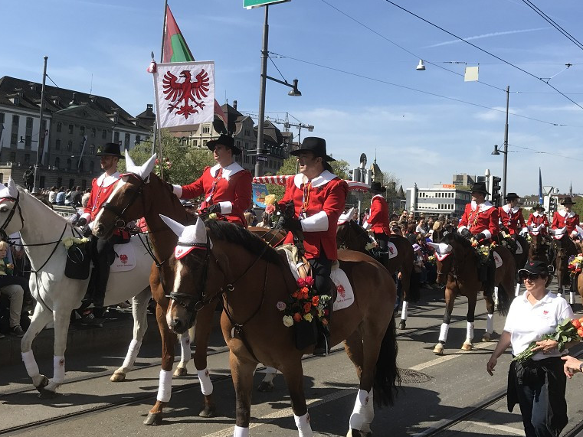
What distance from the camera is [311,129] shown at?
51536 millimetres

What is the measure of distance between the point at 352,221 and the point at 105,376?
17.6 ft

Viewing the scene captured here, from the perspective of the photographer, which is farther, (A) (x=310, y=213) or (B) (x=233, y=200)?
(B) (x=233, y=200)

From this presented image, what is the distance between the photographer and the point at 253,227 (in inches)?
322

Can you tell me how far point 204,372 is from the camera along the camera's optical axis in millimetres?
6825

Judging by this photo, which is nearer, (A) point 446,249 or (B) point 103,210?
(B) point 103,210

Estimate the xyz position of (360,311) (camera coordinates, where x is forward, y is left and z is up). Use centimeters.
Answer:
(617, -73, -98)

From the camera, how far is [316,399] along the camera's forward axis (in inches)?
295

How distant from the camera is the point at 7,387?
7.47 metres

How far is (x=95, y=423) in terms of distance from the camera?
635 cm

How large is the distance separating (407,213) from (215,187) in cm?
1642

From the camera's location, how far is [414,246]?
17.1 meters

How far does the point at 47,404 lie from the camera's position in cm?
691

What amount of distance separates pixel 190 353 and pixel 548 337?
17.2ft

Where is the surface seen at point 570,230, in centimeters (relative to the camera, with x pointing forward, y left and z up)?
(1657, -795, -33)

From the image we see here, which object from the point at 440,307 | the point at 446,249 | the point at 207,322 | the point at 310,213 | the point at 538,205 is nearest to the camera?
the point at 310,213

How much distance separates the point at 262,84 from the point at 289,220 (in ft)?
35.4

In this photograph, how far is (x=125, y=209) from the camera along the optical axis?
20.9 ft

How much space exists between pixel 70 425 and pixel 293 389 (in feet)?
8.95

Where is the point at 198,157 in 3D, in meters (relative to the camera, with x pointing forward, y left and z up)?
(68.29, 11.23, 7.38)

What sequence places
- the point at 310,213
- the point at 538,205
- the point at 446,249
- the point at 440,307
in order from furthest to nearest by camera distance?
the point at 538,205 → the point at 440,307 → the point at 446,249 → the point at 310,213

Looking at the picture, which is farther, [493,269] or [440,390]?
[493,269]

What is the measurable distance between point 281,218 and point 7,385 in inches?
191
